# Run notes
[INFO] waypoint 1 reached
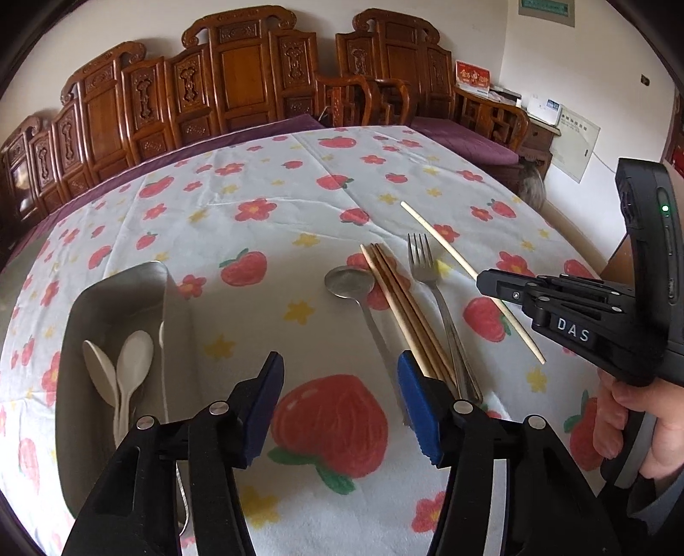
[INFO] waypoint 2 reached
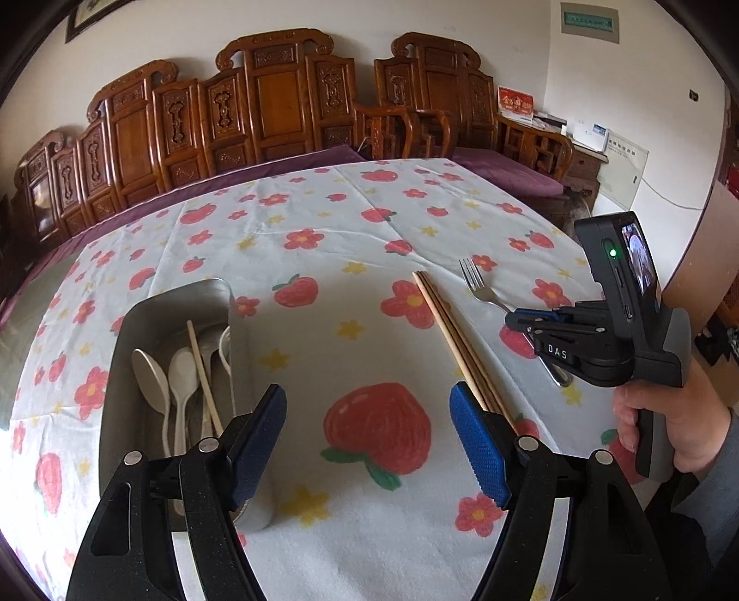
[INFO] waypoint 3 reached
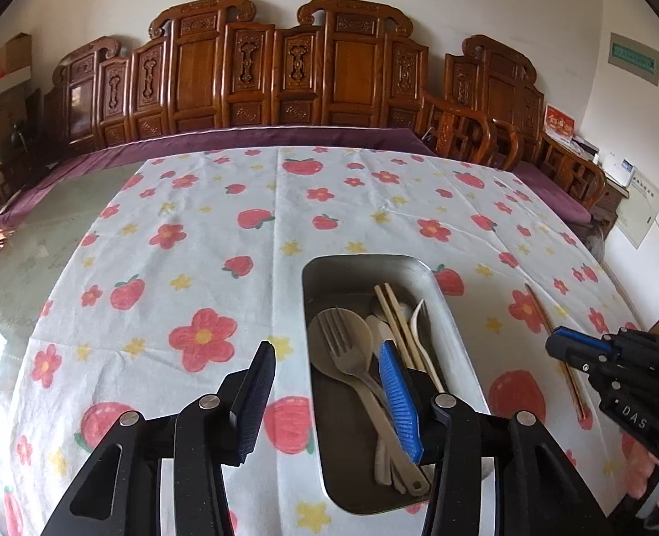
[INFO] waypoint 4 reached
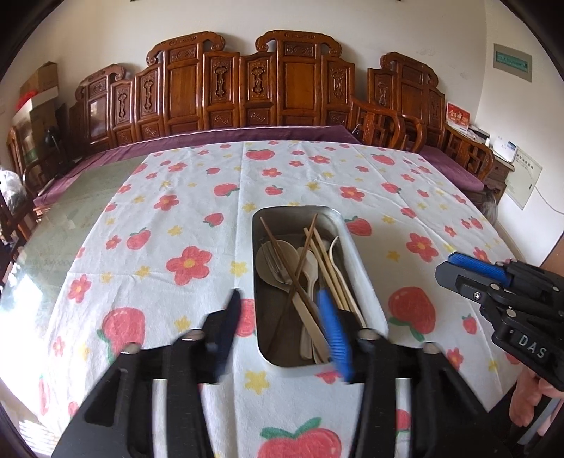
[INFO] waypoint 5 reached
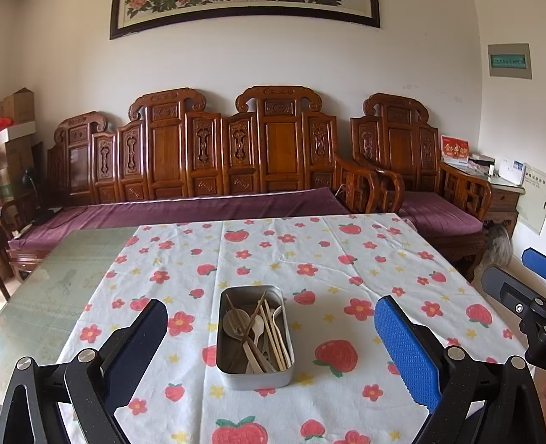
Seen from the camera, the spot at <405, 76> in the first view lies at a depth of 1.00 m.
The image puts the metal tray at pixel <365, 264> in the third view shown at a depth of 0.26 m.
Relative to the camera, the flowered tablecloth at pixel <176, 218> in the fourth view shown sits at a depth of 0.35 m.
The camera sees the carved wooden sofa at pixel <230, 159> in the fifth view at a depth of 1.49 m.
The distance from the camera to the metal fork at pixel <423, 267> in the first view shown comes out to 0.25 m.
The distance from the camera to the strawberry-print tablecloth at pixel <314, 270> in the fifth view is 0.65 m.
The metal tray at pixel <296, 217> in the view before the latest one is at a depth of 0.31 m.
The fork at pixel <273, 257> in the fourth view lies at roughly 0.27 m from the camera.
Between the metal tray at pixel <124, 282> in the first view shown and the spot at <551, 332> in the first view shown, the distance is 0.31 m.
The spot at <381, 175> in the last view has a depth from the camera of 1.14 m.
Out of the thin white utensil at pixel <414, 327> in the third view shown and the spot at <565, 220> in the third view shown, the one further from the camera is the spot at <565, 220> in the third view shown.
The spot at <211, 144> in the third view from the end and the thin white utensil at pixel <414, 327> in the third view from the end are 0.98 m apart.
